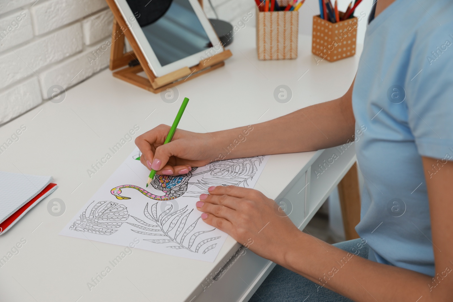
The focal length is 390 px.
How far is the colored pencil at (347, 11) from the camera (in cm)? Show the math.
Edges: (352, 1), (342, 20)
Physical size parallel to the image plane ≈ 6.0 cm
Apparent size = √((352 - 342)² + (20 - 1)²) = 21 px
Depth = focal length · physical size / apparent size = 390 · 6.0 / 21 = 111.4 cm
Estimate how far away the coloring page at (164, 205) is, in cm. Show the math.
Edges: (61, 233), (267, 156)
Physical size parallel to the image plane ≈ 36.0 cm
Apparent size = √((267 - 61)² + (233 - 156)²) = 220 px
Depth = focal length · physical size / apparent size = 390 · 36.0 / 220 = 63.8 cm
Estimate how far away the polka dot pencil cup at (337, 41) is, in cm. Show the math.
Edges: (329, 21), (329, 61)
Physical size parallel to the image plane ≈ 11.3 cm
Apparent size = 61 - 21 = 40 px
Depth = focal length · physical size / apparent size = 390 · 11.3 / 40 = 110.2 cm
